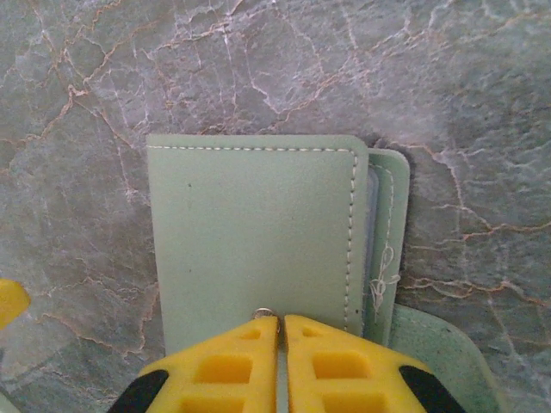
### What distance separates the spot at pixel (243,341) from the spot at pixel (460,369)? Answer in cm. A rough figure will do.
Approx. 5cm

### Using depth, how far is the spot at pixel (256,227) from the spot at pixel (480,105)? Answer in cm. A rough figure will do.
Approx. 6cm

### Which is nearer to us in this shot, the spot at pixel (146,333) or the spot at pixel (460,369)?
The spot at pixel (460,369)

